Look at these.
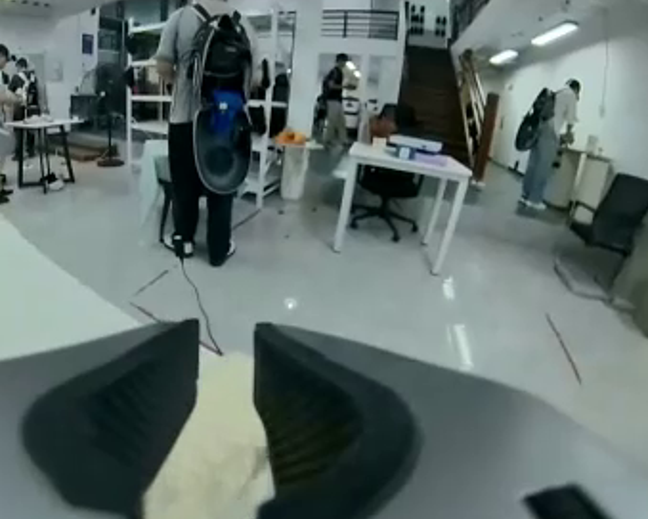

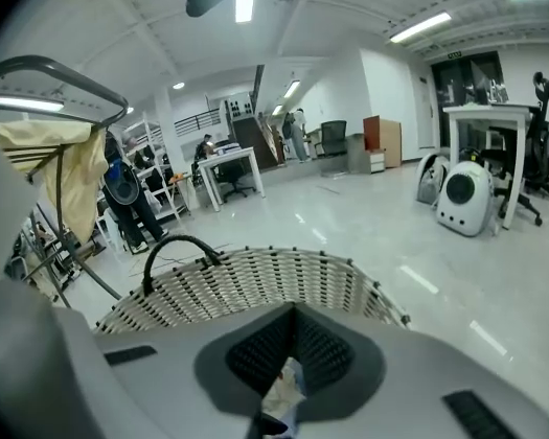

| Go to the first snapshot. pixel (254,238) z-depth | 2.21 metres |
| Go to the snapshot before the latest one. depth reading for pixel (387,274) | 2.10 metres |
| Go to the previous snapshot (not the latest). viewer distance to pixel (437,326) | 1.71 metres |
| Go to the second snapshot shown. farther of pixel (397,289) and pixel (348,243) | pixel (348,243) |
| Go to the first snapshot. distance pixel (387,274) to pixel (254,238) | 1.00 metres |
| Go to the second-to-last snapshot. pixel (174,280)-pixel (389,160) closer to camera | pixel (174,280) |
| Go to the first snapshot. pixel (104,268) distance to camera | 1.45 metres |
